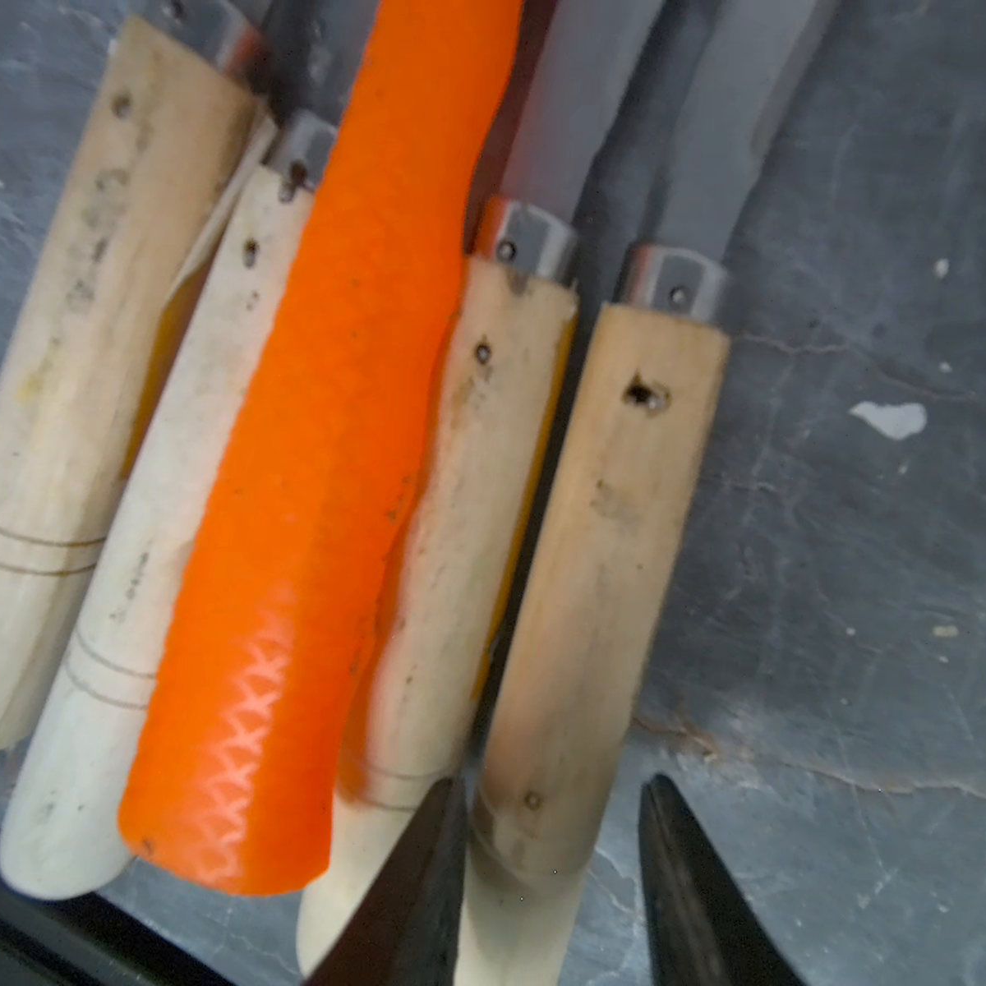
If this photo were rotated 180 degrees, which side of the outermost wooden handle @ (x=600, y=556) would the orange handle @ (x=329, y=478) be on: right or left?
right

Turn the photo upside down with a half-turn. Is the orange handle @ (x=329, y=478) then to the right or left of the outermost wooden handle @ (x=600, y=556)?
right

